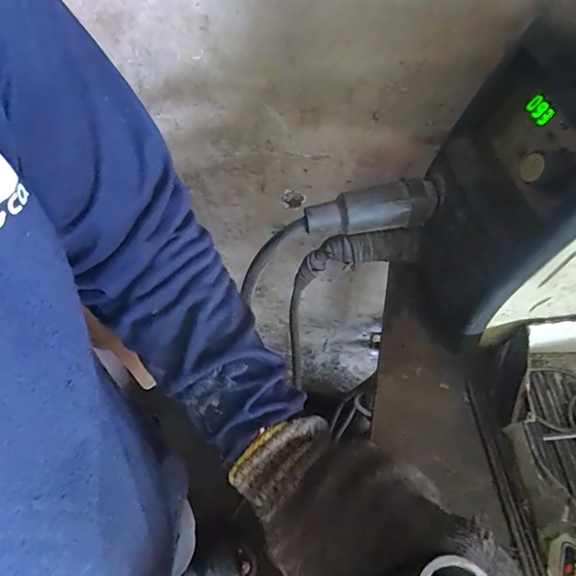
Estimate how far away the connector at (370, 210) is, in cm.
35.7
